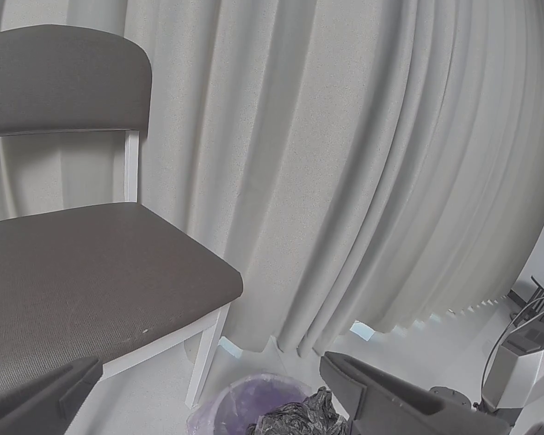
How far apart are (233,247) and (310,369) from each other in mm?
560

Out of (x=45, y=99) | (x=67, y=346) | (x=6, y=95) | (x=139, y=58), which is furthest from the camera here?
(x=139, y=58)

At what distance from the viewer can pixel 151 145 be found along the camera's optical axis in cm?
46.2

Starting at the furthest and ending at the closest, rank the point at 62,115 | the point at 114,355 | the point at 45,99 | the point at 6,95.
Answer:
1. the point at 62,115
2. the point at 45,99
3. the point at 6,95
4. the point at 114,355

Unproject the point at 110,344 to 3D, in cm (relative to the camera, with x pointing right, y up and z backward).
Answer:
(-15.3, -12.7, -17.7)

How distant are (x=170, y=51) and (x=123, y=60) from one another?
106mm

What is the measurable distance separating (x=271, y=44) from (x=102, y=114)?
1.140ft

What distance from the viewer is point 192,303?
0.268 metres

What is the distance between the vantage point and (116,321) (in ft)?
0.648

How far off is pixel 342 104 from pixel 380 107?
10.9 centimetres

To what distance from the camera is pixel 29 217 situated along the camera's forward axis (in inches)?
11.75

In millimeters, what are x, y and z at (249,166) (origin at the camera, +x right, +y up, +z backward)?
(-39, 93, -433)

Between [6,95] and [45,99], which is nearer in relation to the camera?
[6,95]

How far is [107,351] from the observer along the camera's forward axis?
0.566ft

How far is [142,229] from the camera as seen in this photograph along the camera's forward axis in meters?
0.389

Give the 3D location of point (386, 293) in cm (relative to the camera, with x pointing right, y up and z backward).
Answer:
(48.1, -29.8, -94.7)

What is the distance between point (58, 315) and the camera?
168 mm

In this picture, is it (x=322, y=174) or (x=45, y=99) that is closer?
(x=45, y=99)

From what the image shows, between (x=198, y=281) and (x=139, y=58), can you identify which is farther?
(x=139, y=58)

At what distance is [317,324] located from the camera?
0.707m

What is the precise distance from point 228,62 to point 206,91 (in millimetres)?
79

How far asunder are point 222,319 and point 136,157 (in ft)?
1.371

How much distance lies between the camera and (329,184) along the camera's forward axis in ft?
1.745
